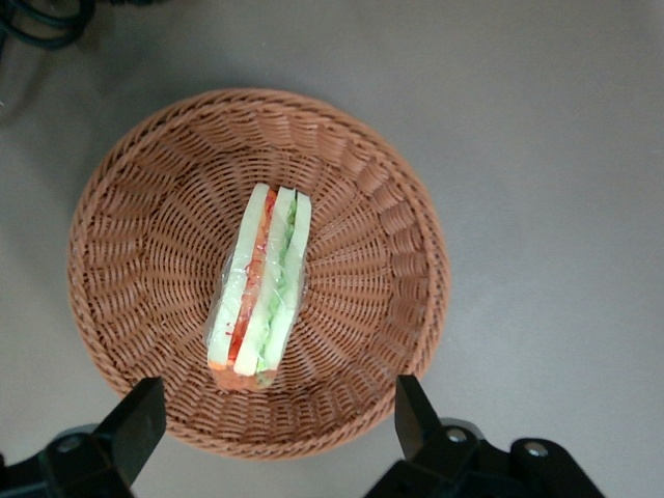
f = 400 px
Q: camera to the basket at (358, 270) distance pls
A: 34.3 centimetres.
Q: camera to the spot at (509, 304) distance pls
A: 36.4 centimetres.
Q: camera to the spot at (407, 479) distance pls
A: 8.3 centimetres.
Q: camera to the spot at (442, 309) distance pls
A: 30.8 centimetres.
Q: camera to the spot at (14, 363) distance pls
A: 37.5 centimetres.
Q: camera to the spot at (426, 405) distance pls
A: 12.8 centimetres.
